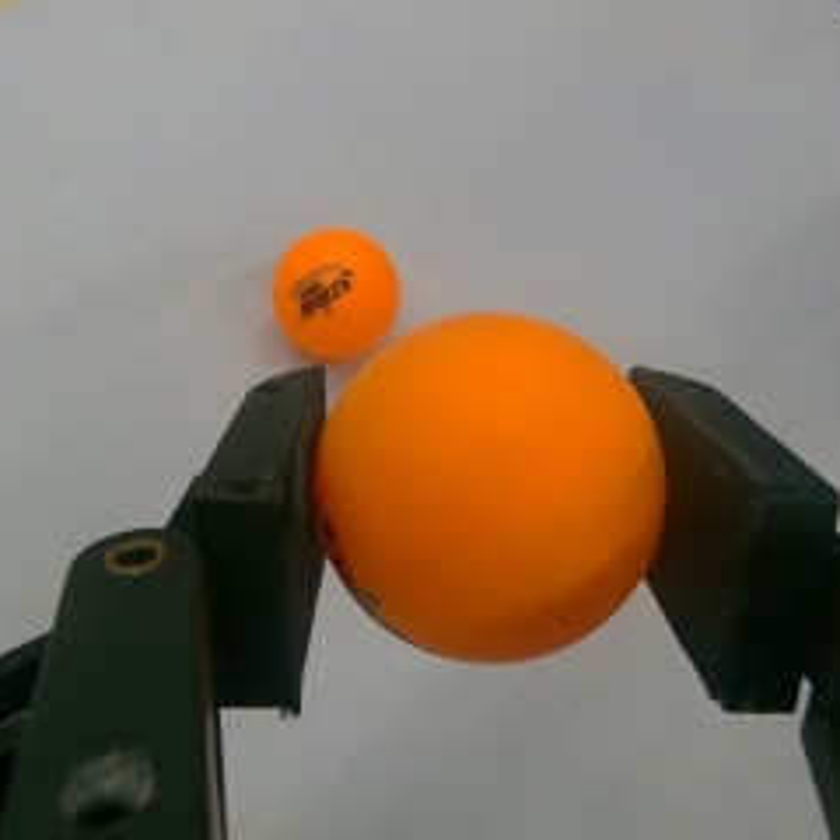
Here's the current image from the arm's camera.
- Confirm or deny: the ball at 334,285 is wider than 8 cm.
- Nope.
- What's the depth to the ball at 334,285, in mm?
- 220 mm.
